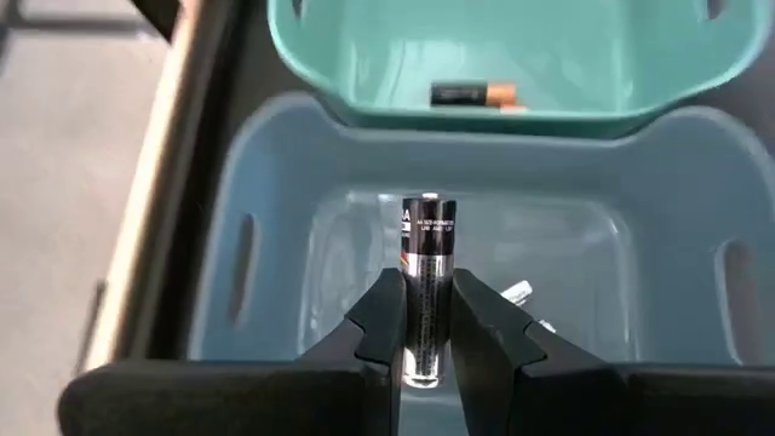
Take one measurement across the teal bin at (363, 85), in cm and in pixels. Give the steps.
Real span ≈ 17.8 cm
Edge pixels: (290, 69), (745, 69)
Apparent span = 745 - 290 = 455 px
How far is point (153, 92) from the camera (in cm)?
123.0
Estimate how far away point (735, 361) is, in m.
0.147
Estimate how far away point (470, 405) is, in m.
0.083
